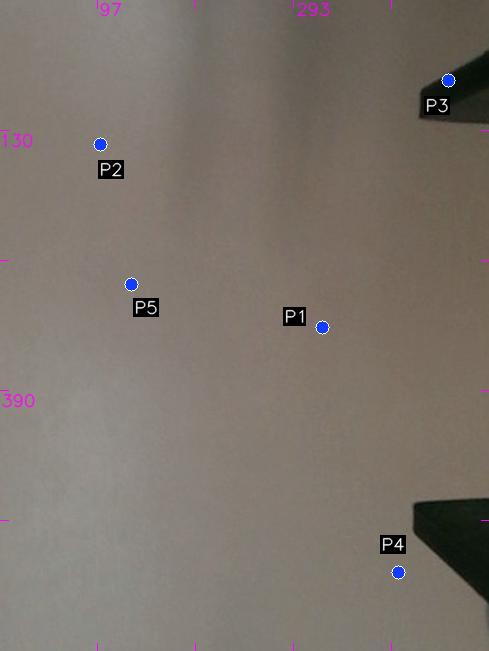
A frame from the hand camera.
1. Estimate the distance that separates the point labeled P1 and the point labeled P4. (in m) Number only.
0.242
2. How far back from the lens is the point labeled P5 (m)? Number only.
0.575
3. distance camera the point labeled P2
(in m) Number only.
0.563
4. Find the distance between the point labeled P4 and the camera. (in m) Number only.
0.631
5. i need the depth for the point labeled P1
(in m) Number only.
0.607
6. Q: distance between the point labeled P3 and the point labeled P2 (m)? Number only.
0.476
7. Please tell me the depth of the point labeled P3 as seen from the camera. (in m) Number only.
0.134
